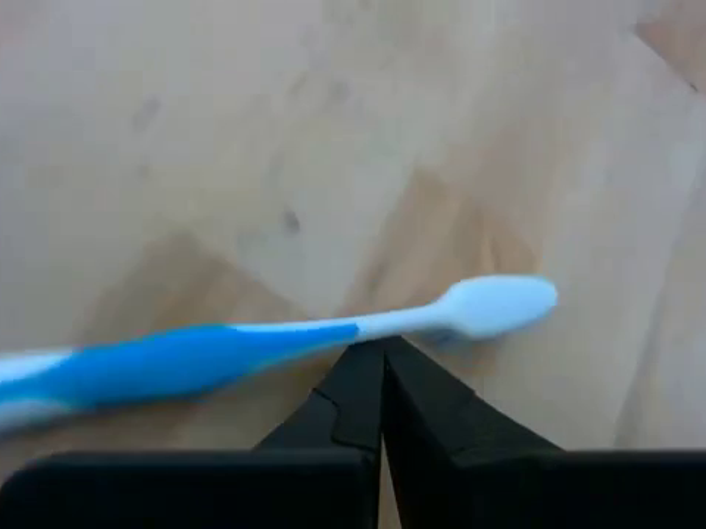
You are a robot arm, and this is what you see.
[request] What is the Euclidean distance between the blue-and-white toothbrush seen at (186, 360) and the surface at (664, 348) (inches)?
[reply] 5.4
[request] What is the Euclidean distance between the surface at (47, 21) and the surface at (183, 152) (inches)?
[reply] 1.5
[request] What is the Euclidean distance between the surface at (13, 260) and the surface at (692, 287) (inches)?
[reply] 7.3
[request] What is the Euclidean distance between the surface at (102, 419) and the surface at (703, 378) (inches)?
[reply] 6.7
